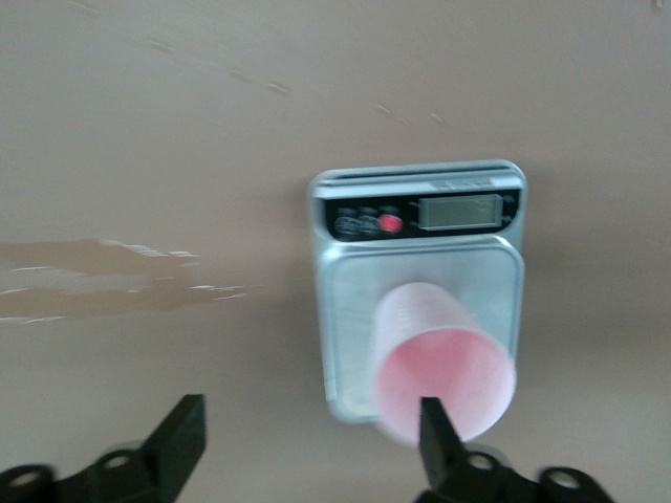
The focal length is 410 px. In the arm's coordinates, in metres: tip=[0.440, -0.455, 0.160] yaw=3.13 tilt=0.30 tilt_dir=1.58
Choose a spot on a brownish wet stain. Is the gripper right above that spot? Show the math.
Brownish wet stain: pixel (169, 287)
Spot straight below the gripper: (322, 267)
Offset right in the image ≈ -0.125 m
Offset up in the image ≈ -0.023 m
Image right, in the arm's axes = (cos(yaw), sin(yaw)) = (cos(3.13), sin(3.13)) = (-1.000, 0.012)
Image up, in the arm's axes = (-sin(yaw), cos(yaw)) = (-0.012, -1.000)
Move = offset right × image right + offset up × image up = -0.125 × (-1.000, 0.012) + (-0.023) × (-0.012, -1.000) = (0.125, 0.021) m
Goal = tip + move = (0.440, -0.455) + (0.125, 0.021) = (0.565, -0.434) m
Length of the move = √(0.125² + 0.021²) = 0.127 m
Lined up (within 0.02 m)? 0.127 ≥ 0.02, so no
